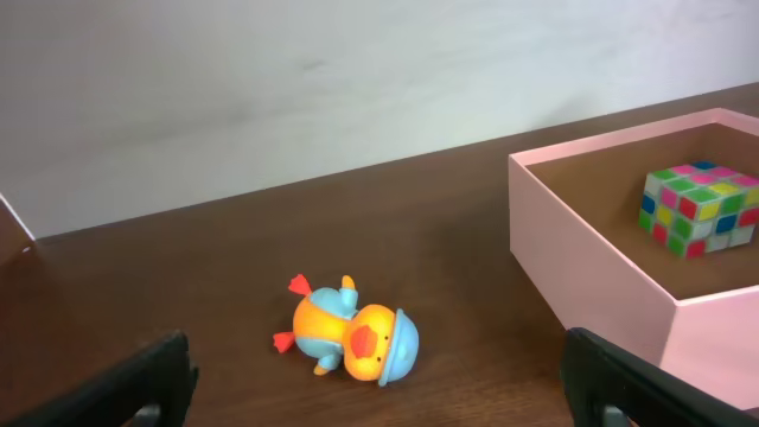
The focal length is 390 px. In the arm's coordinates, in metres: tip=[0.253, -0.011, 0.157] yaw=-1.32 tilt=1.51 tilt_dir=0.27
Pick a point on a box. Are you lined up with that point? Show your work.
Box: pixel (670, 306)
Going straight down, the gripper lands: below the image
Error right in the image ≈ 0.124 m
Error up in the image ≈ 0.068 m
Image right, in the arm's axes = (cos(yaw), sin(yaw)) = (cos(-1.32), sin(-1.32)) = (0.248, -0.969)
Image up, in the arm's axes = (-sin(yaw), cos(yaw)) = (0.969, 0.248)
Move = error right × image right + error up × image up = 0.124 × (0.248, -0.969) + 0.068 × (0.969, 0.248) = (0.097, -0.103) m
Target = tip + move = (0.253, -0.011) + (0.097, -0.103) = (0.350, -0.114) m
Length of the move = √(0.097² + (-0.103)²) = 0.141 m
Lined up (within 0.02 m)? 0.141 ≥ 0.02, so no
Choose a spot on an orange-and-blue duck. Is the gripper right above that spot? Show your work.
Orange-and-blue duck: pixel (368, 337)
Going straight down, the gripper lands: below the image
Error right in the image ≈ -0.033 m
Error up in the image ≈ 0.124 m
Image right, in the arm's axes = (cos(yaw), sin(yaw)) = (cos(-1.32), sin(-1.32)) = (0.248, -0.969)
Image up, in the arm's axes = (-sin(yaw), cos(yaw)) = (0.969, 0.248)
Move = error right × image right + error up × image up = -0.033 × (0.248, -0.969) + 0.124 × (0.969, 0.248) = (0.112, 0.063) m
Target = tip + move = (0.253, -0.011) + (0.112, 0.063) = (0.365, 0.052) m
Length of the move = √(0.112² + 0.063²) = 0.129 m
Lined up (within 0.02 m)? 0.129 ≥ 0.02, so no
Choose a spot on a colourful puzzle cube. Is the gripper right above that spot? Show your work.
Colourful puzzle cube: pixel (700, 206)
Going straight down, the gripper lands: below the image
Error right in the image ≈ 0.231 m
Error up in the image ≈ 0.196 m
Image right, in the arm's axes = (cos(yaw), sin(yaw)) = (cos(-1.32), sin(-1.32)) = (0.248, -0.969)
Image up, in the arm's axes = (-sin(yaw), cos(yaw)) = (0.969, 0.248)
Move = error right × image right + error up × image up = 0.231 × (0.248, -0.969) + 0.196 × (0.969, 0.248) = (0.247, -0.175) m
Target = tip + move = (0.253, -0.011) + (0.247, -0.175) = (0.500, -0.186) m
Length of the move = √(0.247² + (-0.175)²) = 0.303 m
Lined up (within 0.02 m)? 0.303 ≥ 0.02, so no
